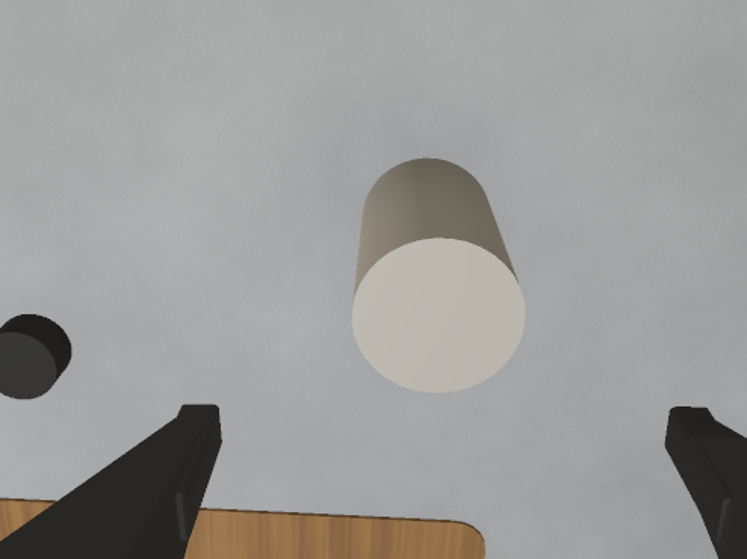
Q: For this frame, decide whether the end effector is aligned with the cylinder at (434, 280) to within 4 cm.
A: Yes
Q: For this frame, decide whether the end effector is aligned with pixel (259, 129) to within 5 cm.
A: No
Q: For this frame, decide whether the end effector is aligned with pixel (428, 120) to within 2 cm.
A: No
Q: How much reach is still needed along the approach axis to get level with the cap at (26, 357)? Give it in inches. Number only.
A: 3.3
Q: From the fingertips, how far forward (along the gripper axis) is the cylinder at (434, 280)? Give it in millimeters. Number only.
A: 30
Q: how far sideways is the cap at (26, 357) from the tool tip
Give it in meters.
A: 0.131 to the left
